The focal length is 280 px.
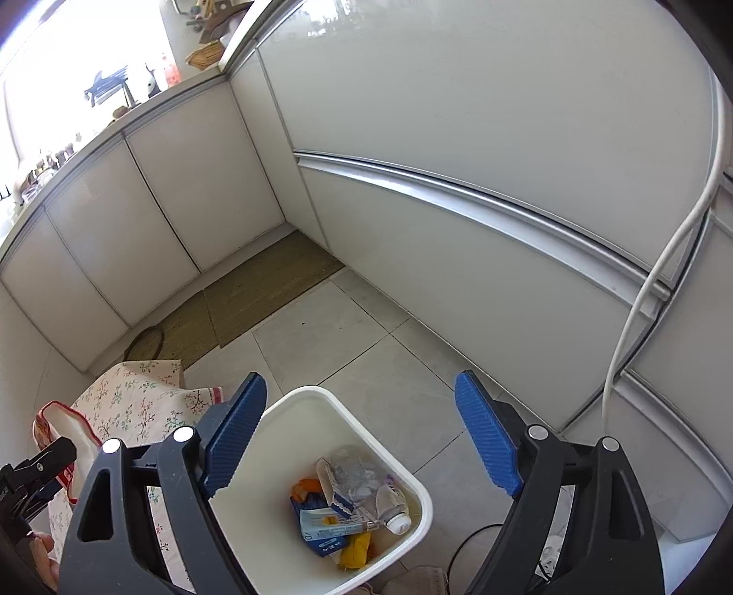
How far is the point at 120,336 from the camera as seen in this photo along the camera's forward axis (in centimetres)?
85.6

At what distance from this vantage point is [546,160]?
0.169 m

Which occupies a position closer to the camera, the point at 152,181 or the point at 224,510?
the point at 224,510

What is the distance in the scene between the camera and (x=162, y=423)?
0.328 metres

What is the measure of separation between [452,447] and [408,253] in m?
0.364

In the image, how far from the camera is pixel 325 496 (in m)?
0.392

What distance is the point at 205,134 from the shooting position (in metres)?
0.725

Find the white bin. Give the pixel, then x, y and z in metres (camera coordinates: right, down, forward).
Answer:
[274,517], at (-0.139, 0.348, 0.343)

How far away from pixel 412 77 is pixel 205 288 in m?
1.091

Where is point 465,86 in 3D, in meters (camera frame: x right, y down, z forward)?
(0.093, -0.192, 0.183)

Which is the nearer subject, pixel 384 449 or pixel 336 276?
pixel 384 449

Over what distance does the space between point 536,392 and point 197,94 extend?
1187mm

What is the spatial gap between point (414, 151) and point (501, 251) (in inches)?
6.05

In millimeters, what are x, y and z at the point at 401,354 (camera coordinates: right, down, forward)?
(92, 117, 636)

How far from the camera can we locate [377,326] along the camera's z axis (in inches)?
27.98

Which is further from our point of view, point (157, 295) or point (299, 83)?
point (157, 295)

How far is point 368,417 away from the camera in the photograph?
1.797 feet

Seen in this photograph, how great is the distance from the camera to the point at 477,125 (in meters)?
0.204
